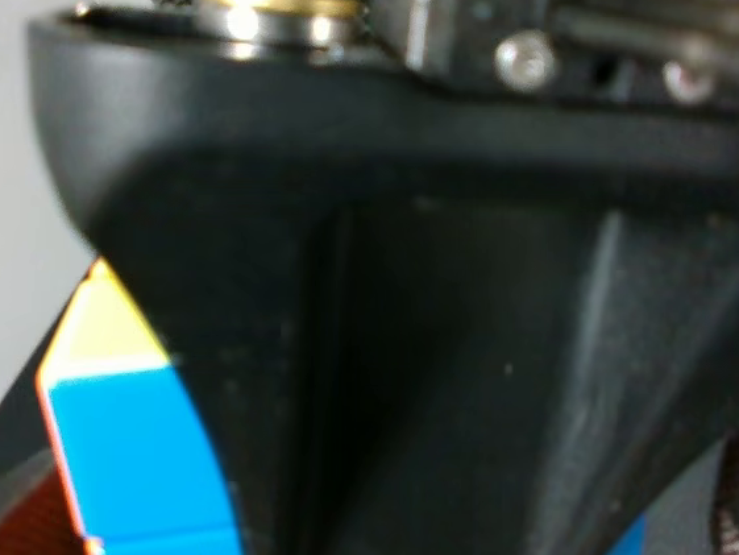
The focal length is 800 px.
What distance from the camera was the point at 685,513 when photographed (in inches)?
13.35

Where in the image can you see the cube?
[142,491]

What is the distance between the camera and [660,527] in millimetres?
340

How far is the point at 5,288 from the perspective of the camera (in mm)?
509

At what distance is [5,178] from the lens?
0.513m
